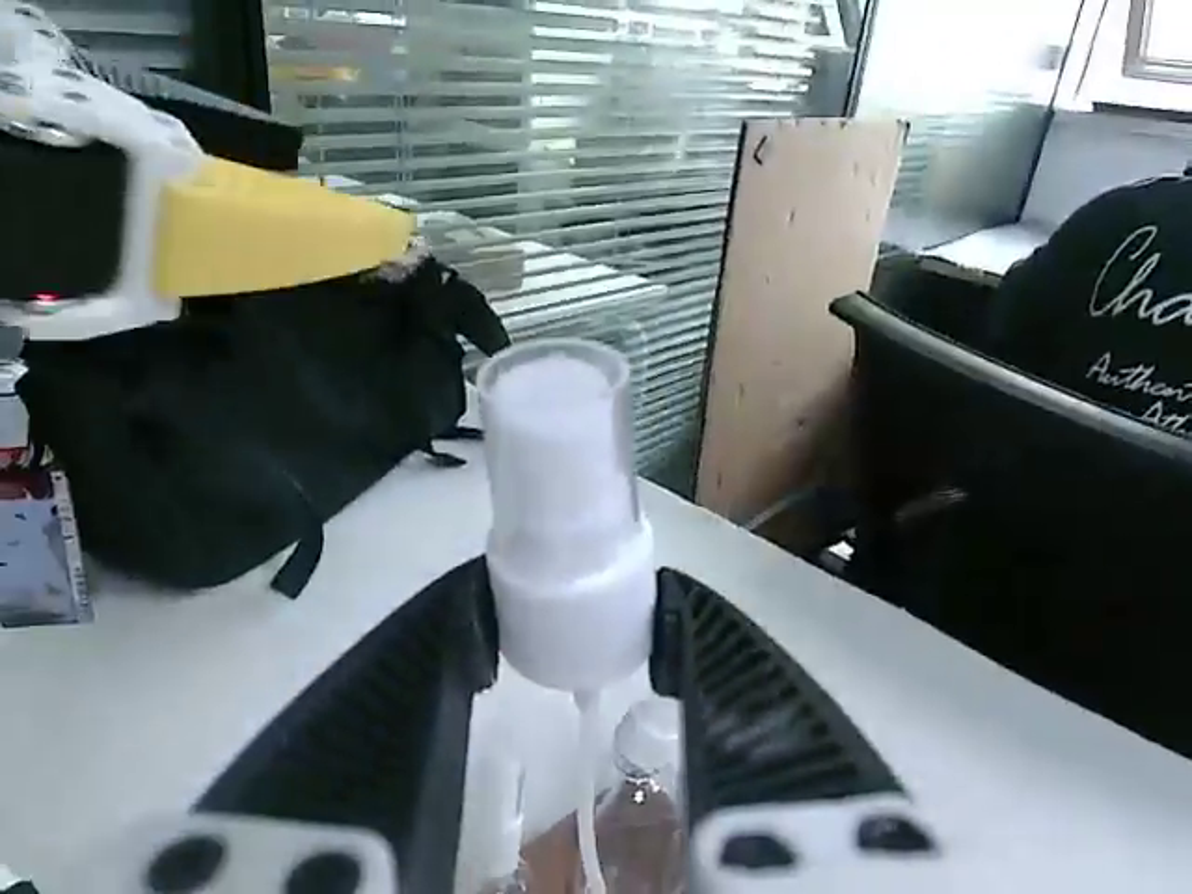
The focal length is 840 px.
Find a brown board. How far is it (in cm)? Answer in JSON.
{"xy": [801, 298], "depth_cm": 123.2}
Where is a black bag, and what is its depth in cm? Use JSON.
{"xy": [224, 429], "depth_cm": 54.4}
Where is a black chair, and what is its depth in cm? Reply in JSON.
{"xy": [989, 524], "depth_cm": 60.9}
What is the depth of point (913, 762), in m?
0.46
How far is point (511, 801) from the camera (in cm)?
27.7
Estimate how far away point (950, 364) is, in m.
0.55
